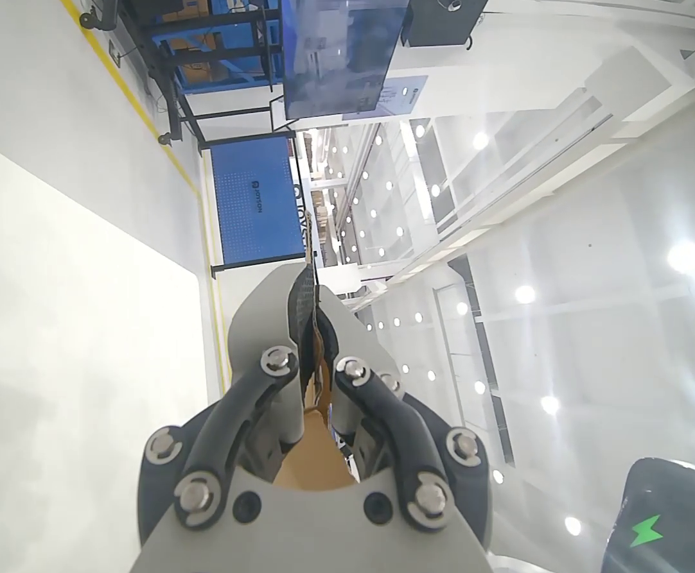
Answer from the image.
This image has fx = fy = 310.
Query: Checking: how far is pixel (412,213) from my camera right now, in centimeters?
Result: I'd estimate 602 cm.
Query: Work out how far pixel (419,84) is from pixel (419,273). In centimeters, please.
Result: My estimate is 433 cm.
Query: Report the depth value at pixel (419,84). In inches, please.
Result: Estimated at 126 in.
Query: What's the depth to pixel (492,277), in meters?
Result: Approximately 5.37 m.
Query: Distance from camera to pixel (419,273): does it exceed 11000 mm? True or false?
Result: False.
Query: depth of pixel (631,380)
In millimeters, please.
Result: I'd estimate 3668 mm.
